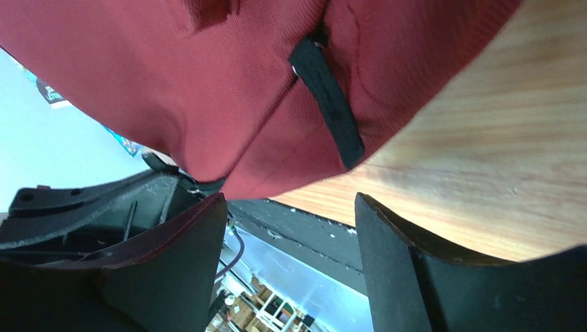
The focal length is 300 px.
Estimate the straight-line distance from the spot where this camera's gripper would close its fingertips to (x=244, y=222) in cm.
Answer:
31.2

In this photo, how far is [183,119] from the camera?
0.196 meters

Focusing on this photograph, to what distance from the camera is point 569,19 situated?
65 millimetres

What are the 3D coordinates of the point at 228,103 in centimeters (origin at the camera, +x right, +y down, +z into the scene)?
(-3.0, -3.0, 14.4)

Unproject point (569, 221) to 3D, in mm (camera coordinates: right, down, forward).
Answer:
(94, 19, 99)

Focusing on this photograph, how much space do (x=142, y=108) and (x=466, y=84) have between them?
0.681 feet

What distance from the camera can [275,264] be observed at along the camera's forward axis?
0.542 meters

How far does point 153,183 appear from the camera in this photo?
214 mm

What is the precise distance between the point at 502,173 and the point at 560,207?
2.0cm

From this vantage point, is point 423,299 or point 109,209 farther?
point 109,209

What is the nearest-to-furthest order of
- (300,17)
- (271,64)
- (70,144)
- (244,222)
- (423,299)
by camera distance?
(423,299) → (300,17) → (271,64) → (244,222) → (70,144)

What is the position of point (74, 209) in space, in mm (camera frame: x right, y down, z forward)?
(-159, 33, 216)

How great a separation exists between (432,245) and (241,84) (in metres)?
0.096

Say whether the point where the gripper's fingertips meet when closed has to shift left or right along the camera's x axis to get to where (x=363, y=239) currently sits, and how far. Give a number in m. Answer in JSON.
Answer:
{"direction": "right", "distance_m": 0.037}

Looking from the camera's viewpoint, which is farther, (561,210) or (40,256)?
(40,256)

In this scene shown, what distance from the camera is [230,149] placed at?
162mm

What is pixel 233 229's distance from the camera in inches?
22.34

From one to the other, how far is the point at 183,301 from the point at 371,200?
3.26 inches

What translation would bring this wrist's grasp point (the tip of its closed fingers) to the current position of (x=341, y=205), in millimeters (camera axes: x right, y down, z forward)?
(41, 10, 56)

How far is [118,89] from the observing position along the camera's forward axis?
21.4cm

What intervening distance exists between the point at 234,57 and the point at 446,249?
102 mm

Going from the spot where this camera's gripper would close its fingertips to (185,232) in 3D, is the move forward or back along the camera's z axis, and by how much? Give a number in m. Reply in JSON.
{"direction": "back", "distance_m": 0.057}

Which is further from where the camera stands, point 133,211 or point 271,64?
point 133,211

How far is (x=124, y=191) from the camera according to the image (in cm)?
21.3

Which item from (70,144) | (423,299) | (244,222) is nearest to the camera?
(423,299)

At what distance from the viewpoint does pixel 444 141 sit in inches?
4.33

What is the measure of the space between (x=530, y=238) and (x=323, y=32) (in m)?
0.111
